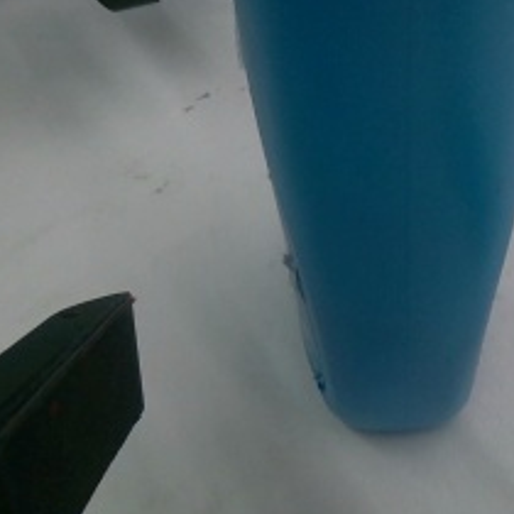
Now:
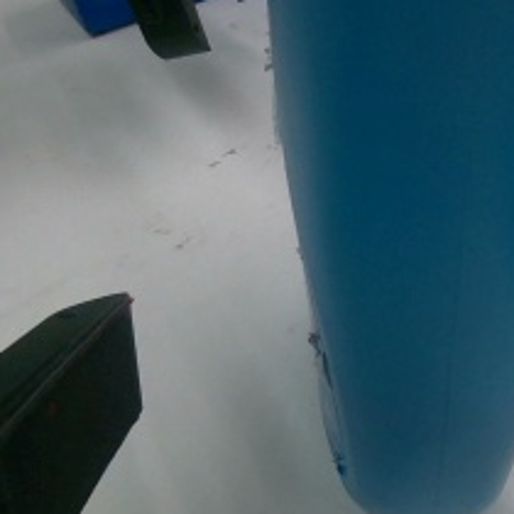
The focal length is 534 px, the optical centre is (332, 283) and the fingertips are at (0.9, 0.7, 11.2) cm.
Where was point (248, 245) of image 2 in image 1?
[227, 186]
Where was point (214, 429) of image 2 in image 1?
[203, 359]
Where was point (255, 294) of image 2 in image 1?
[236, 232]
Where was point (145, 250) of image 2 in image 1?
[125, 196]
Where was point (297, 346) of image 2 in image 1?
[278, 278]
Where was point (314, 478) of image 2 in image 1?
[298, 398]
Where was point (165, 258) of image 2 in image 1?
[145, 201]
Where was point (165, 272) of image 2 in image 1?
[147, 215]
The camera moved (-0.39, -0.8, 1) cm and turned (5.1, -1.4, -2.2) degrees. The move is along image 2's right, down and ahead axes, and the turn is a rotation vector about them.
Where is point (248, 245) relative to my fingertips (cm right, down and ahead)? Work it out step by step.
Match in image 1: (227, 186)
Lens distortion: small
Without the rotation = (227, 186) rotated by (-5.1, 1.4, 2.2) degrees = (245, 231)
Disparity in y = 231 - 245 = -14 px
Pixels from centre = 231 - 283 = -52 px
Depth = (focal length * move down - pixels from centre * move ahead) / disparity = (534 * (-0.8) - (-52) * 1) / (-14) = (-427.2 - (-52)) / (-14) = -375.2 / (-14) = 26.8 cm
Right of the camera = (x - centre x) * depth / focal length = (248 - 332) * 26.8 / 534 = -4.2 cm
Down from the camera = (y - centre y) * depth / focal length = (245 - 283) * 26.8 / 534 = -1.9 cm
Offset = (right, down, depth) - fingertips = (-4.2, -1.9, 26.8) - (0.9, 0.7, 11.2) = (-5.1, -2.6, 15.6) cm
Between the fingers? no
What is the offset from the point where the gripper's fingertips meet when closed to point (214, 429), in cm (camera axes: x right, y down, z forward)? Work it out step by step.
Match in image 1: (203, 359)
Lens distortion: small
Without the rotation = (203, 359) rotated by (-5.1, 1.4, 2.2) degrees = (211, 403)
Disparity in y = 403 - 429 = -26 px
Pixels from centre = 403 - 283 = 120 px
Depth = (focal length * move down - pixels from centre * move ahead) / disparity = (534 * (-0.8) - 120 * 1) / (-26) = (-427.2 - 120) / (-26) = -547.2 / (-26) = 21.0 cm
Right of the camera = (x - centre x) * depth / focal length = (214 - 332) * 21.0 / 534 = -4.6 cm
Down from the camera = (y - centre y) * depth / focal length = (429 - 283) * 21.0 / 534 = 5.7 cm
Offset = (right, down, depth) - fingertips = (-4.6, 5.7, 21.0) - (0.9, 0.7, 11.2) = (-5.5, 5.0, 9.8) cm
Between the fingers? no
